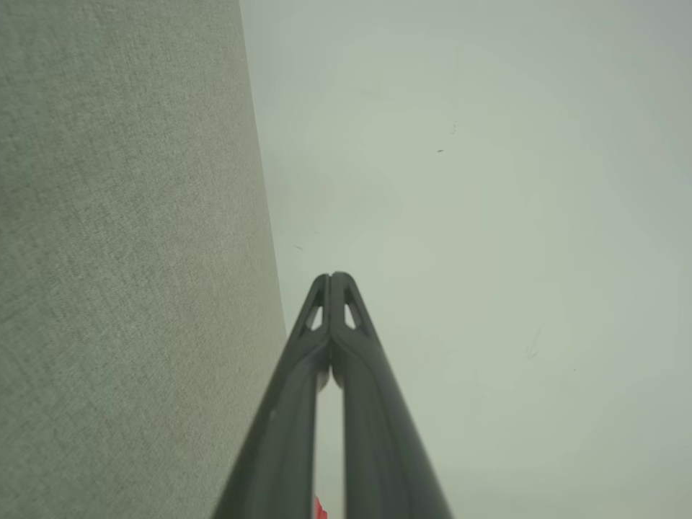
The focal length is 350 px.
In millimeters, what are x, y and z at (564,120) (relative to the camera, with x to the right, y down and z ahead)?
(268, -170, 444)

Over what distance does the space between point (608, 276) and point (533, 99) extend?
0.28 metres

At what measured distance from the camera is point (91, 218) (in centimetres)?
16.0

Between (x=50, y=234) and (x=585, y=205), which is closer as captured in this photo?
(x=50, y=234)

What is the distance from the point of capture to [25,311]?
127 millimetres

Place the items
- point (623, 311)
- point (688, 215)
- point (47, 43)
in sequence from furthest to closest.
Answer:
point (623, 311)
point (688, 215)
point (47, 43)

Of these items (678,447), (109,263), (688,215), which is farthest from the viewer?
(678,447)

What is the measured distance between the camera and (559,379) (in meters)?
0.59

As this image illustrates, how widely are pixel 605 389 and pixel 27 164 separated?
771 millimetres

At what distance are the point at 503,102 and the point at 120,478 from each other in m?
0.52

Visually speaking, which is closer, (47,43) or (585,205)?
(47,43)

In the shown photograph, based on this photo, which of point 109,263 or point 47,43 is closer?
point 47,43

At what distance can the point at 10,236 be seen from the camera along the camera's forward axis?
0.397ft

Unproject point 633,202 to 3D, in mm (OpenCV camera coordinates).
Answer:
(377, -75, 471)

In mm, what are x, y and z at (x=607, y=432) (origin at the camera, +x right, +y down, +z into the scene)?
(471, 312, 623)

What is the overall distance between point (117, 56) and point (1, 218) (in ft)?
0.36

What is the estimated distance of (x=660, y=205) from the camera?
469mm

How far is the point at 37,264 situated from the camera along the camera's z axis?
13.1 cm

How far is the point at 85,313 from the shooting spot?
15.5 cm

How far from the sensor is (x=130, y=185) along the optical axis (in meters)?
0.19

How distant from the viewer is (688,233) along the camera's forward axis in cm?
48.0

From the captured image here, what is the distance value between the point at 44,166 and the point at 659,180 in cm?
62.0

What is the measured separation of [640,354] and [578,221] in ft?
0.87
